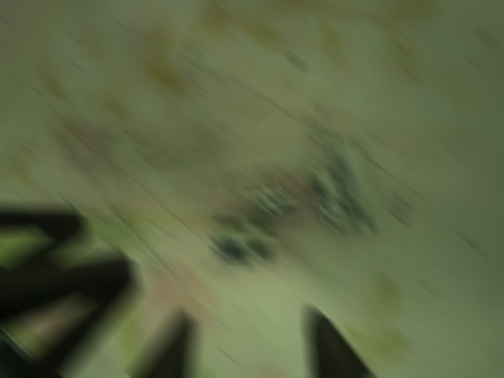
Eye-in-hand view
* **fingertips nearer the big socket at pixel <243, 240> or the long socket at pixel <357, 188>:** big socket
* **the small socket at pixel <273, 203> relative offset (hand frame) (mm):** 15 to the right, 21 up, 63 forward
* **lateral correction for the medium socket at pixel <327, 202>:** right
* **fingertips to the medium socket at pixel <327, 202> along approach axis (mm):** 56
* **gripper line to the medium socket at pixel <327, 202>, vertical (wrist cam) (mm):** 25 up
